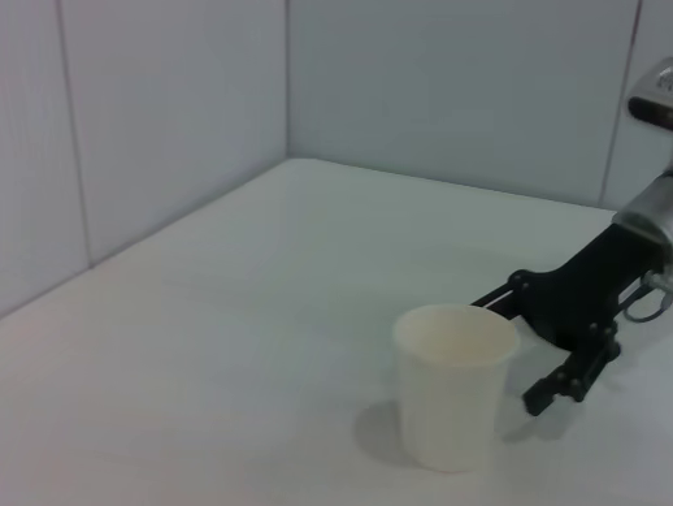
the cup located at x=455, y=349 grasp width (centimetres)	6.0
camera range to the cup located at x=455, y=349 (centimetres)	47.8
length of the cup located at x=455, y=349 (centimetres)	9.9
